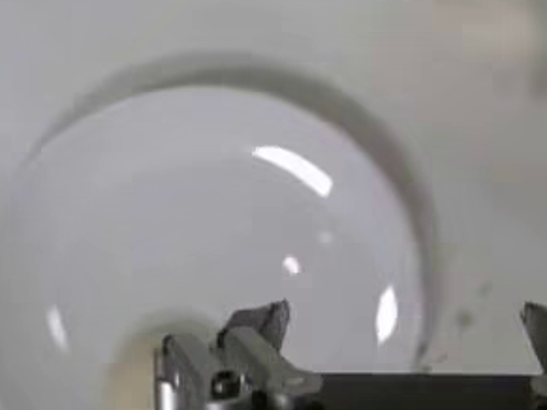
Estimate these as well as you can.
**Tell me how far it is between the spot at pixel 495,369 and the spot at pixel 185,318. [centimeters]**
25.3 centimeters

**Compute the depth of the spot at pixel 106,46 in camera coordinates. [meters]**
0.446 meters

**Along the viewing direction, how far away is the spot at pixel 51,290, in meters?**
0.479 meters

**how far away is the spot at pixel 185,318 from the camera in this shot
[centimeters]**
48.2 centimeters

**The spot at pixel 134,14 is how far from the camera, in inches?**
17.4 inches

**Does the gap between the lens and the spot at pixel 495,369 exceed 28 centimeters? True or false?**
true

